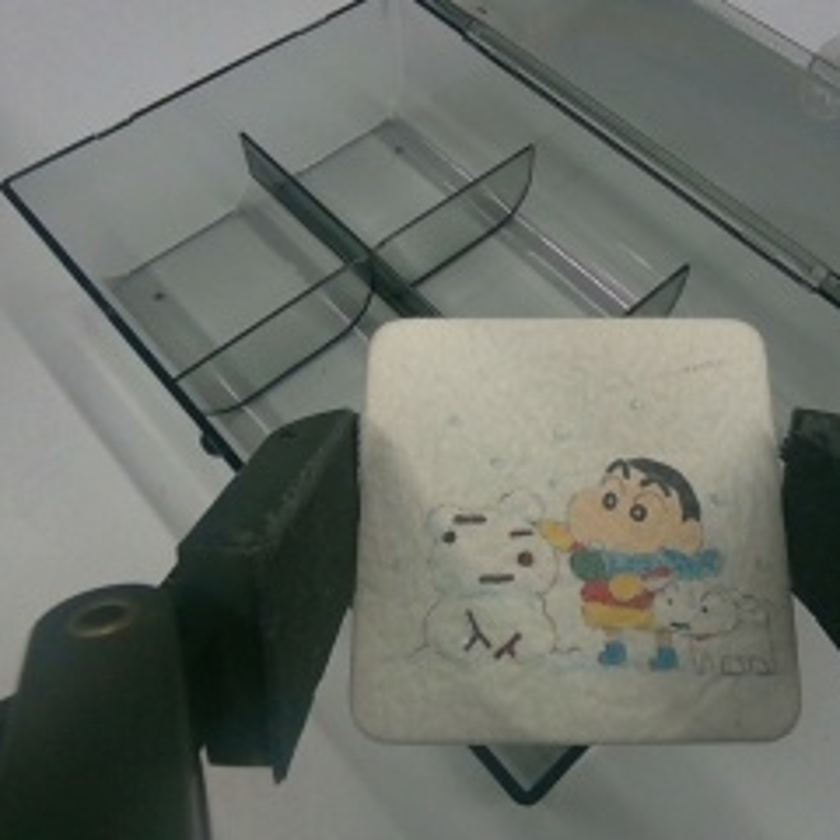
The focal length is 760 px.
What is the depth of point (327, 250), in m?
0.23
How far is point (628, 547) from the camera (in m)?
0.09
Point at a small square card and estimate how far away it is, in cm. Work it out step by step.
Location: (572, 603)
Edges: (362, 532), (782, 532)
Size in pixels = 782 - 362 = 420 px
Real size: about 5.1 cm
Depth = focal length * real size / size in pixels = 760 * 5.1 / 420 = 9.2 cm
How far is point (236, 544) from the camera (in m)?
0.07
